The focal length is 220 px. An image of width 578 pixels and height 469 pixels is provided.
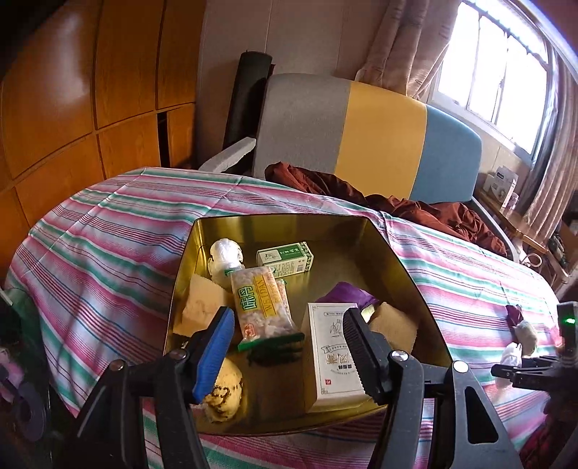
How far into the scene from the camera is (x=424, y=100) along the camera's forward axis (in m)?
0.840

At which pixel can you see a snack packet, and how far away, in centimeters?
(262, 307), 21.1 centimeters

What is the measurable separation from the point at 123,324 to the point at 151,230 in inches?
7.79

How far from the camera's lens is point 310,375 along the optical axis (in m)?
0.166

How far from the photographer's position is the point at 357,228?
1.179ft

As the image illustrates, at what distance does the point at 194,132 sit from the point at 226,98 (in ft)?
0.943

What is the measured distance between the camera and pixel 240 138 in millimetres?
988

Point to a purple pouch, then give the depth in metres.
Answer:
(343, 294), 0.253 metres

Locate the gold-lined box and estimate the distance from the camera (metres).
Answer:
[385,270], 0.301 metres

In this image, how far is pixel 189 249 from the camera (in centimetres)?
26.5

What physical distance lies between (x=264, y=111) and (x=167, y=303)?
93.4 cm

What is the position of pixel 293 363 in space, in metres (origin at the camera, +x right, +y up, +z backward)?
(0.007, -0.116, -0.212)

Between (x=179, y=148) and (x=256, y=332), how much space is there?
120.3 centimetres

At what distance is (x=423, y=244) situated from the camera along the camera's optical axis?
40.4 centimetres

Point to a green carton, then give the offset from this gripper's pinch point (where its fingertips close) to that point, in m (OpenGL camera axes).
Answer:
(285,258), offset (-0.002, 0.026, -0.158)

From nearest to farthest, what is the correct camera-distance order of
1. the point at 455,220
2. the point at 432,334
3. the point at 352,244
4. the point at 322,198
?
the point at 432,334, the point at 352,244, the point at 322,198, the point at 455,220

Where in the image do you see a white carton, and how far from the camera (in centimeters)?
[334, 357], 16.3 centimeters

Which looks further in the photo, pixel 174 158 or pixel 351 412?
pixel 174 158

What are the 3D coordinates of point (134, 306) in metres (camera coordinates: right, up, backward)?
(-0.198, -0.071, -0.233)

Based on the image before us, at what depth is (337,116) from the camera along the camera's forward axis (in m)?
0.811

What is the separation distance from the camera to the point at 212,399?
0.447 ft

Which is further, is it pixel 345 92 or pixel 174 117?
pixel 174 117
